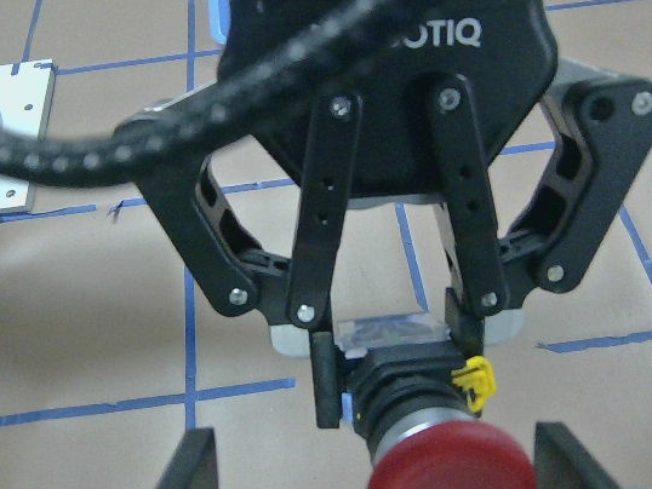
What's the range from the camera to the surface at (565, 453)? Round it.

Maybe 12 centimeters.

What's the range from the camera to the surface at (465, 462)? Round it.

Maybe 13 centimeters.

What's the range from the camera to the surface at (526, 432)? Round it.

Maybe 50 centimeters.

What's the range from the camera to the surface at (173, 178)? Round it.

Maybe 14 centimeters.

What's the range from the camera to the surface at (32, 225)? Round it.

Maybe 66 centimeters.

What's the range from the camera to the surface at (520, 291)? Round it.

Maybe 16 centimeters.

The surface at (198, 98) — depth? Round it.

Estimated at 12 centimeters.

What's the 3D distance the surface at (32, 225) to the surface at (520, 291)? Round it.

Roughly 64 centimeters.

